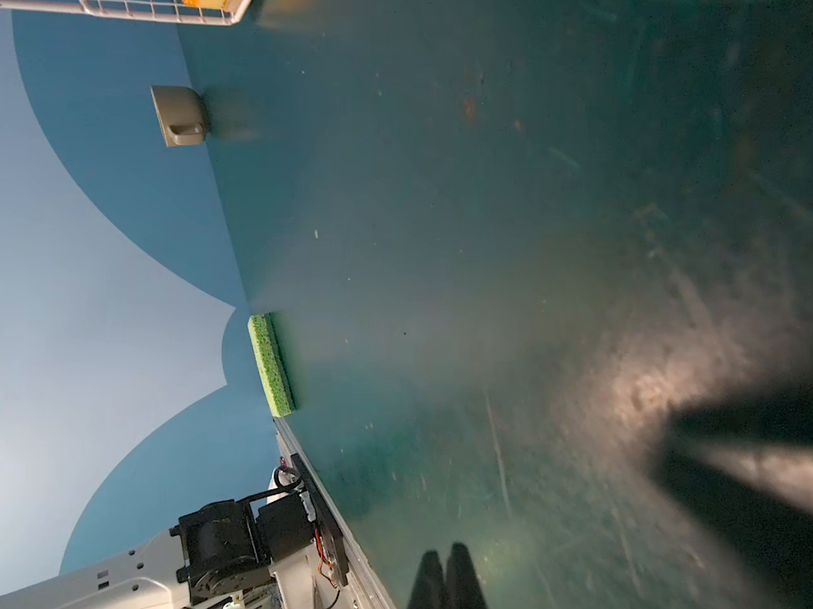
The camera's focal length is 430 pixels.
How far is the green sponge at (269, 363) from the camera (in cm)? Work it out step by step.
Physical size ≈ 11.5 cm
Opposite edges: (256, 316), (284, 416)
Size in pixels = √((284 − 256)² + (416 − 316)²) = 104 px
Distance = focal length × physical size / size in pixels = 430 × 11.5 / 104 = 47.5 cm
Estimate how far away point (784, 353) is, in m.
0.06
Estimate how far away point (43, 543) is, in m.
0.66
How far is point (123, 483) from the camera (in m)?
0.70
